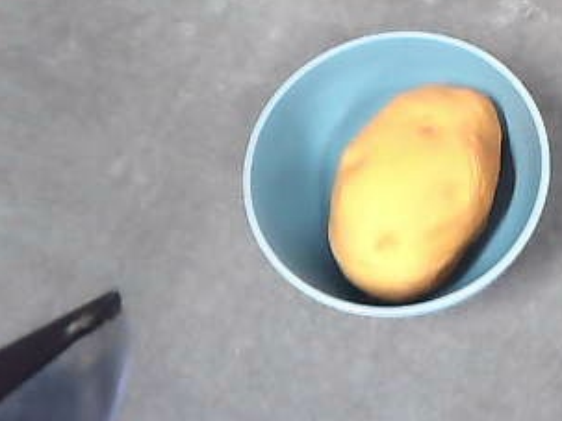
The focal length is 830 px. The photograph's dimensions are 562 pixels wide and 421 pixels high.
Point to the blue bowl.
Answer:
[271, 195]

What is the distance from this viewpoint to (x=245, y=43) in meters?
0.430

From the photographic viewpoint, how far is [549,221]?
0.355 metres

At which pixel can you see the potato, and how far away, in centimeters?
(414, 188), 31.6 centimeters

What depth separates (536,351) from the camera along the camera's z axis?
337mm

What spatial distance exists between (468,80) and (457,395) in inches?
5.16

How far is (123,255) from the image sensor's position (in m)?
0.404

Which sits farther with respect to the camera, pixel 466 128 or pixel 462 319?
pixel 462 319

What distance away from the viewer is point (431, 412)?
1.117 feet

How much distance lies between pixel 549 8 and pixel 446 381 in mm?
187

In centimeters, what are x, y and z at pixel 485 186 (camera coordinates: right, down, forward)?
(8.0, -0.9, 32.2)

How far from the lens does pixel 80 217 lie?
0.417 meters

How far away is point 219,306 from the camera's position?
0.382 m

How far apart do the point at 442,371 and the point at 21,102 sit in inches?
10.11

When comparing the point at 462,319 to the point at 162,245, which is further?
the point at 162,245

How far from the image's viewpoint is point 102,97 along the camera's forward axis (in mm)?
440

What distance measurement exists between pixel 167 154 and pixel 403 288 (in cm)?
15.2

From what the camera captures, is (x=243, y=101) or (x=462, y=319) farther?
(x=243, y=101)

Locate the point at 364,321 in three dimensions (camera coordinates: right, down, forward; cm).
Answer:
(3.6, 4.8, 36.3)
